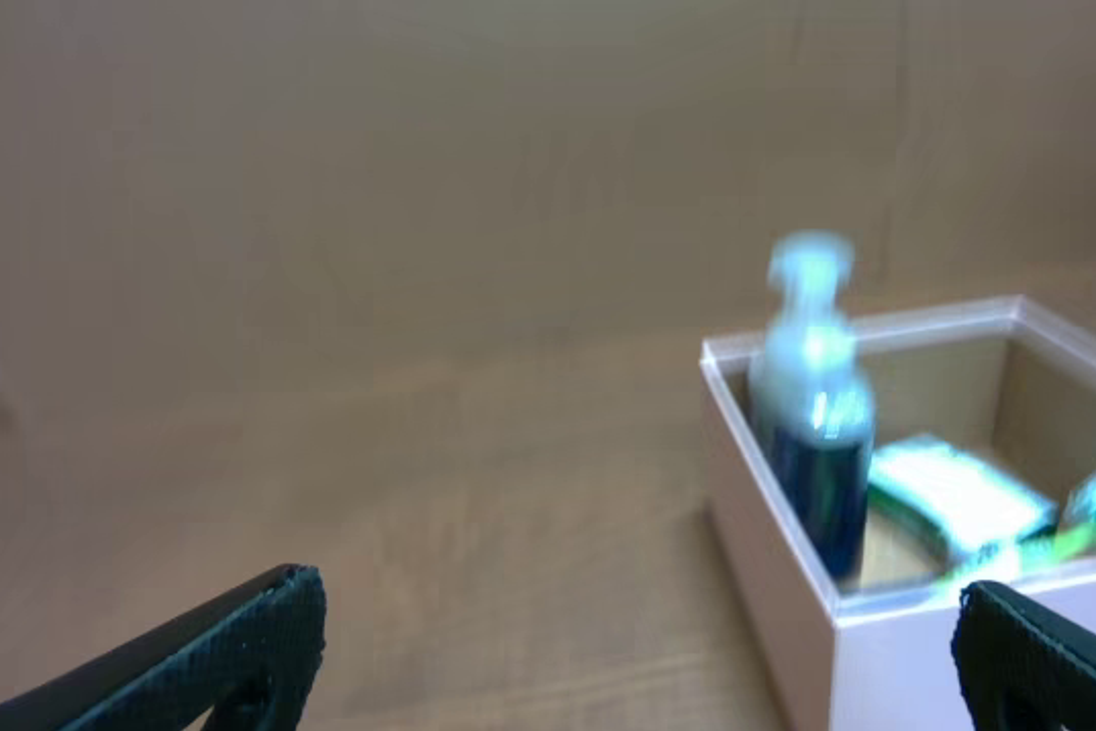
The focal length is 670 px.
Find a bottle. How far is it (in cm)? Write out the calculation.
Pixel: (809, 386)
Edge pixels: (751, 410), (873, 401)
Span in pixels = √((873 - 751)² + (410 - 401)²) = 122 px
True span ≈ 5.7 cm
Distance = focal length × true span / span in pixels = 670 × 5.7 / 122 = 31.3 cm
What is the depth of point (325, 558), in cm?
39.5
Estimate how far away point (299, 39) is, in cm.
48.9
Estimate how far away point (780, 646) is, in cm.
27.5
